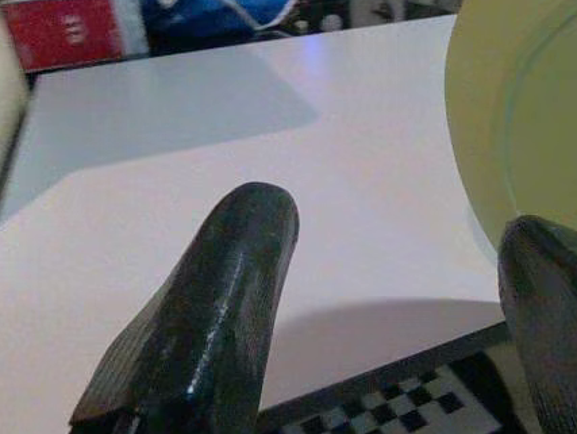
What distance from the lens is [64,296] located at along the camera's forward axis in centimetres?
35.7

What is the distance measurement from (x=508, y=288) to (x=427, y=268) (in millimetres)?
243

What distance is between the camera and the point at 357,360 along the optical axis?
0.280 meters

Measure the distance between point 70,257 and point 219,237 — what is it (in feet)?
1.123

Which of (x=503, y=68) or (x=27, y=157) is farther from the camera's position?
(x=27, y=157)

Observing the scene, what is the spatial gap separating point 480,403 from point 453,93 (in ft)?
2.161

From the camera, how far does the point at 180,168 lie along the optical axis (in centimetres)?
49.9

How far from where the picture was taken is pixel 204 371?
0.063m

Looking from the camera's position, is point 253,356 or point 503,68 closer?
point 253,356

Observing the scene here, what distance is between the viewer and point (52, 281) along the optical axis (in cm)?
37.3

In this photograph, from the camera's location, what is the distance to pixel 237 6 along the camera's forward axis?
96.0cm

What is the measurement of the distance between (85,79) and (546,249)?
2.686ft

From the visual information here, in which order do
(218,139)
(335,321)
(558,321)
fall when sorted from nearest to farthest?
1. (558,321)
2. (335,321)
3. (218,139)

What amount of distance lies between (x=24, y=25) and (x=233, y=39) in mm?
325

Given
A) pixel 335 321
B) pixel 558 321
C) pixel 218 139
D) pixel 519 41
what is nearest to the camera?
pixel 558 321

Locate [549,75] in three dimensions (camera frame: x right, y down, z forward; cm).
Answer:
(11.1, -6.0, 22.1)

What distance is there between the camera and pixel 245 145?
0.529 m

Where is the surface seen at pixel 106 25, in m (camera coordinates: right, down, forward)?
(-0.285, -0.302, 0.881)

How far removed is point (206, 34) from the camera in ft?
3.184

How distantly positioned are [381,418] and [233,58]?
0.573 m

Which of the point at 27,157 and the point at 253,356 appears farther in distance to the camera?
the point at 27,157

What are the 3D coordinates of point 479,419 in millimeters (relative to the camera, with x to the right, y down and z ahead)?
(275, 292, 782)

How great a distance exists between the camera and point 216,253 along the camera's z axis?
77 millimetres
